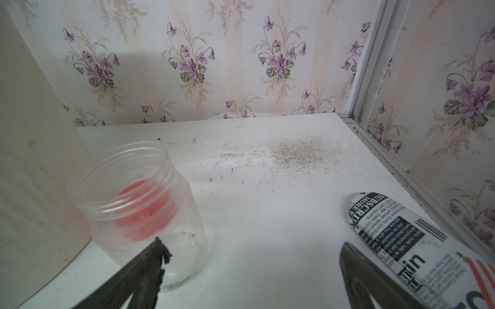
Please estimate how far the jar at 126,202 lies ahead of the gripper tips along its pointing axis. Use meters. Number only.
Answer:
0.025
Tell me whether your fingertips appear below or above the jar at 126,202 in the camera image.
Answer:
below
